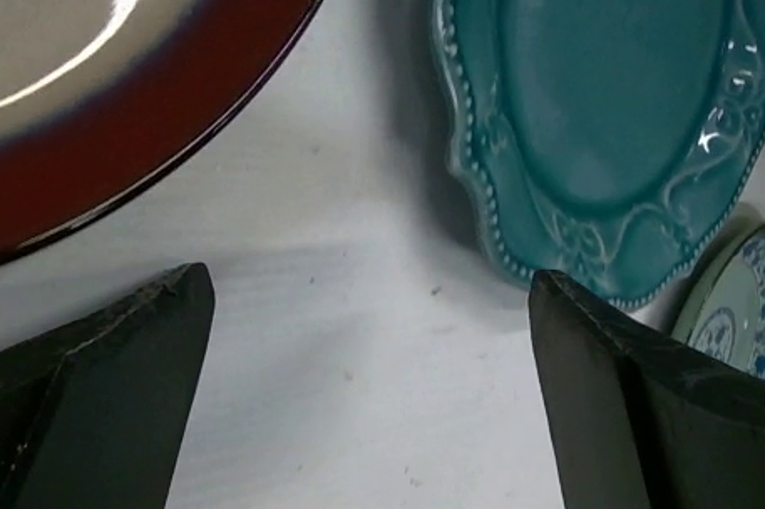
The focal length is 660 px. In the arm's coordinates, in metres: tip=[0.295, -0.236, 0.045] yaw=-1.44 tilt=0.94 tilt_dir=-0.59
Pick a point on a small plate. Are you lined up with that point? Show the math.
Small plate: pixel (740, 318)
Where the gripper would land if it went straight down: (304, 257)
Error right in the image ≈ 0.276 m
Error up in the image ≈ -0.092 m
Image right, in the arm's axes = (cos(yaw), sin(yaw)) = (cos(-1.44), sin(-1.44)) = (0.130, -0.991)
Image up, in the arm's axes = (-sin(yaw), cos(yaw)) = (0.991, 0.130)
Move = error right × image right + error up × image up = 0.276 × (0.130, -0.991) + (-0.092) × (0.991, 0.130) = (-0.055, -0.285) m
Target = tip + move = (0.295, -0.236) + (-0.055, -0.285) = (0.240, -0.521) m
Length of the move = √((-0.055)² + (-0.285)²) = 0.290 m
Lined up (within 0.02 m)? 0.290 ≥ 0.02, so no
